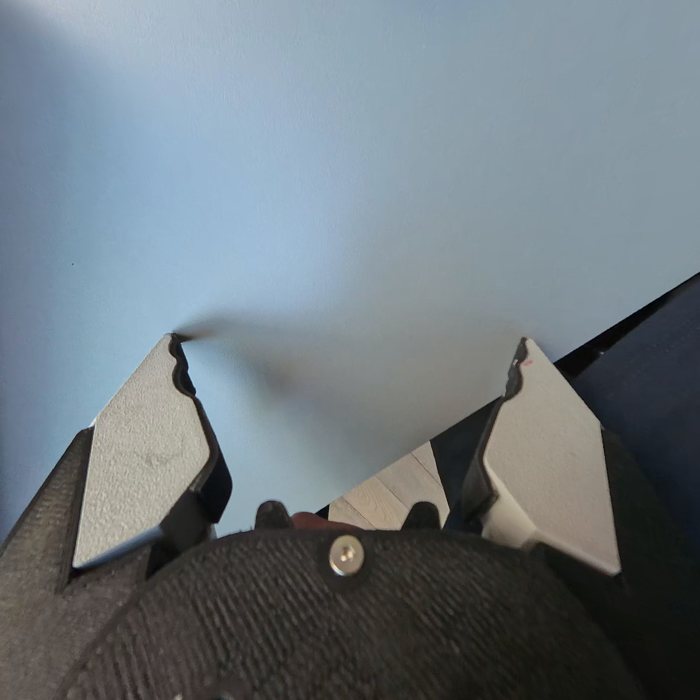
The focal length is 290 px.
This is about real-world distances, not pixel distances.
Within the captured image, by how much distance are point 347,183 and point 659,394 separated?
0.15 meters

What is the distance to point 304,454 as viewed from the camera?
16.1 centimetres

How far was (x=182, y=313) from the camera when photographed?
13.4 centimetres

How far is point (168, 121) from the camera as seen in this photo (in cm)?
11.0

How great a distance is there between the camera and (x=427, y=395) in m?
0.15

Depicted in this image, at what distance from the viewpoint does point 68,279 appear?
0.13m

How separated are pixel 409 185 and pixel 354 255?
0.03 metres

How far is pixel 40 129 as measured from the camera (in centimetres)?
11.0

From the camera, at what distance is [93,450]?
7.2cm

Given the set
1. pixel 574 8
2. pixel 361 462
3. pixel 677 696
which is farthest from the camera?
pixel 361 462

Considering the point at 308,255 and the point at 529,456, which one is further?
the point at 308,255

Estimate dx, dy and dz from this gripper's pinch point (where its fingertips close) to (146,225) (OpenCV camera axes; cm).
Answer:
(-8.4, -3.7, -3.0)

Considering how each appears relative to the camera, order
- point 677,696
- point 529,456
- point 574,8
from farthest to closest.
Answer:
point 574,8 > point 529,456 > point 677,696

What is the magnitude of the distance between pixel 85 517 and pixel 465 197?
0.15 meters

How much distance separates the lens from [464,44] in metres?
0.10

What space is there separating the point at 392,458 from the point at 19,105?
0.705 feet

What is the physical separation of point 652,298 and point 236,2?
0.20 meters

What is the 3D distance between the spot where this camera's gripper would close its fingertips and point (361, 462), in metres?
0.08

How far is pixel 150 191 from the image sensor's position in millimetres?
118

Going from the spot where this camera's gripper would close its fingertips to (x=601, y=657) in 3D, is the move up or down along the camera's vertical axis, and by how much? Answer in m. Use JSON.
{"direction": "down", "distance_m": 0.057}

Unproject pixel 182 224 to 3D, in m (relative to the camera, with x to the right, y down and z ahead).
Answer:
(-0.069, -0.052, 0.122)

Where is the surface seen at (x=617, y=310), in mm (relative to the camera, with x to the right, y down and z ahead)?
(122, -18, 134)

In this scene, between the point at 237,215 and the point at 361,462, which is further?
the point at 361,462

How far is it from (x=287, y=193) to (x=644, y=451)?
0.17 m

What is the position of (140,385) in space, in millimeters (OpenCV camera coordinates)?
(-65, 11, 92)

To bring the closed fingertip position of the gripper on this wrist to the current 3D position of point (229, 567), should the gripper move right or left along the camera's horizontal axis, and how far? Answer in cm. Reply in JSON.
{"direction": "left", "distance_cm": 2.0}

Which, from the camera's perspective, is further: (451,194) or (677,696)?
(451,194)
